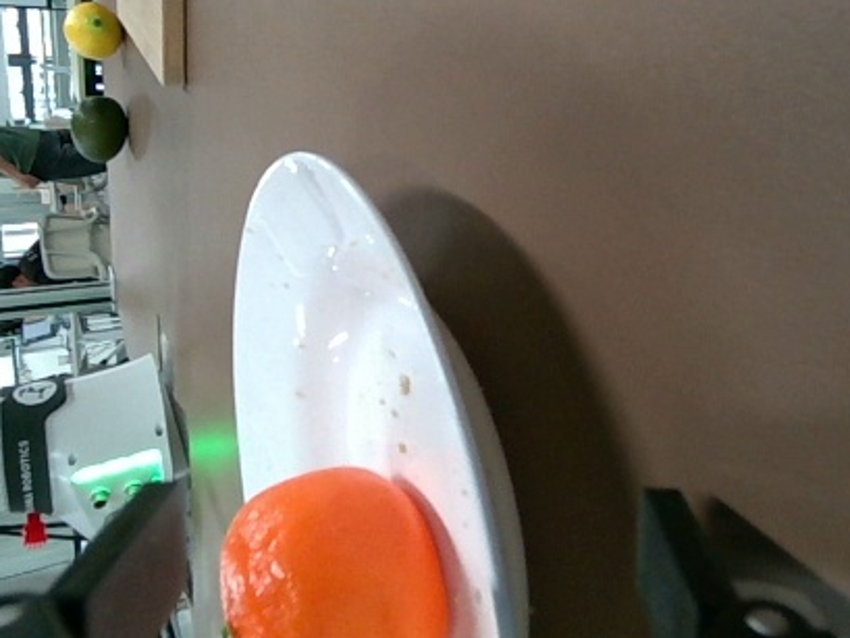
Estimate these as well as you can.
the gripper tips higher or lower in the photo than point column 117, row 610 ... higher
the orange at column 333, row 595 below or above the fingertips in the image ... below
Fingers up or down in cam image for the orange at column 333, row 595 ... down
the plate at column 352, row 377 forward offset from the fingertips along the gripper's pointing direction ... 11 cm
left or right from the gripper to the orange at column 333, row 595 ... left
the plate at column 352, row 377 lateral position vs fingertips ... left: 3 cm
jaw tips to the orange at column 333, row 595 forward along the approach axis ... 4 cm
